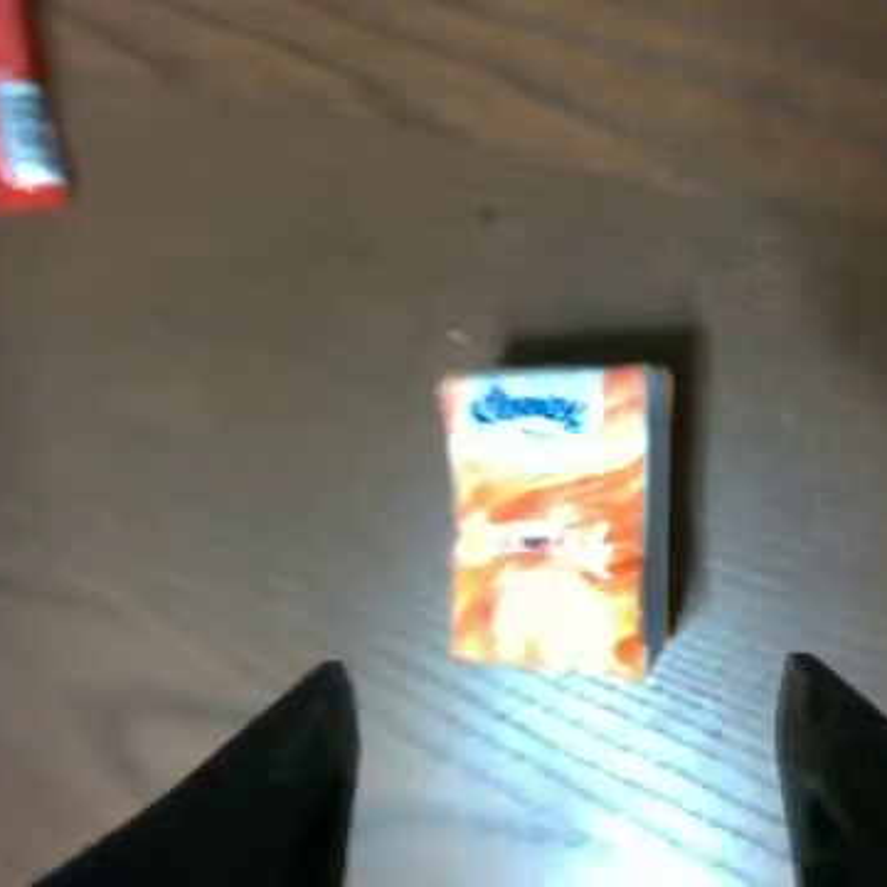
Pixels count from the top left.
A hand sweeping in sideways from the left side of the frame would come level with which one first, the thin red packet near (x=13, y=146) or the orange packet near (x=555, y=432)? the thin red packet
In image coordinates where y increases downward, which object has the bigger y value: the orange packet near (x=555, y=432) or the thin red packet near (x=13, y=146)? the orange packet
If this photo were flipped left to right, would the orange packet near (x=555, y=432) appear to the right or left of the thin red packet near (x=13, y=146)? left
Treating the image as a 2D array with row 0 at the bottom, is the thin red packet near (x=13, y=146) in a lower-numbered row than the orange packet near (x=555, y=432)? no
